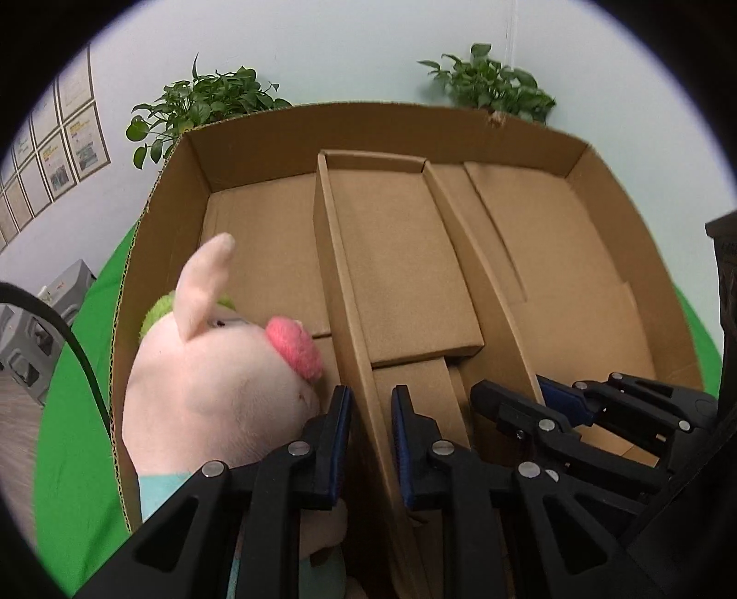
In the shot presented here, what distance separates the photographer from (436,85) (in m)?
0.799

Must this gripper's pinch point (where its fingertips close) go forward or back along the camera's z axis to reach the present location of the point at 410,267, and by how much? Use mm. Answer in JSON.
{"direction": "forward", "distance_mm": 36}

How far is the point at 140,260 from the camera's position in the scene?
128 mm

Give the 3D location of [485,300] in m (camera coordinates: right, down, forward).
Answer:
(0.067, -0.011, 0.152)

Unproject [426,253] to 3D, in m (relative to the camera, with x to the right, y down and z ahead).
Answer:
(0.037, -0.042, 0.173)

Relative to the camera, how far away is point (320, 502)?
0.068m

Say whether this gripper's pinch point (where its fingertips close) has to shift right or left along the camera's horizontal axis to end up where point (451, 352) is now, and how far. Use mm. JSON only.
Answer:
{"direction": "right", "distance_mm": 47}

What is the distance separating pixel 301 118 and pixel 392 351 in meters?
0.221

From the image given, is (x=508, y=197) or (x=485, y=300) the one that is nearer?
(x=485, y=300)

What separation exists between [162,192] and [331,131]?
161 millimetres

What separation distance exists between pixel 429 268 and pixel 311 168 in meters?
0.180

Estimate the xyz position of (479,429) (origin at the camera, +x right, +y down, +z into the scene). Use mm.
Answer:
(66, 65, 151)

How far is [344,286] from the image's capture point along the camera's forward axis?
0.137m

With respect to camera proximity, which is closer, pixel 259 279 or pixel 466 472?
pixel 466 472

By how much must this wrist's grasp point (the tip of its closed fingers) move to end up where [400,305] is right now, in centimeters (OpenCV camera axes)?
(1.8, -4.3, 2.6)

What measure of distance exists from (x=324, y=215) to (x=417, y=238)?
0.060 metres

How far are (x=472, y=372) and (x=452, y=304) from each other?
0.042 m

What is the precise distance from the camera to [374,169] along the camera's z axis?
193mm

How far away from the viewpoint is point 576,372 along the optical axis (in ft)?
0.635

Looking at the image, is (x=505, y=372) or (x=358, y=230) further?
(x=358, y=230)

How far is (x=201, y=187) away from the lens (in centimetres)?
22.6

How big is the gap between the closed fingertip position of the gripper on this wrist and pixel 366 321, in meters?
0.038

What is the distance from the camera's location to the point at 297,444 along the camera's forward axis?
0.272 feet

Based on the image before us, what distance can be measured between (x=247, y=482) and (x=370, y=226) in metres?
0.155

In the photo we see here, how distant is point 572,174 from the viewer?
27.9 centimetres

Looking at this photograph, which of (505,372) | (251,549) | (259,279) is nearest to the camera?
(251,549)

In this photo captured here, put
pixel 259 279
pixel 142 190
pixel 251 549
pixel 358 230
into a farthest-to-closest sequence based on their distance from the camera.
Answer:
pixel 142 190 → pixel 259 279 → pixel 358 230 → pixel 251 549
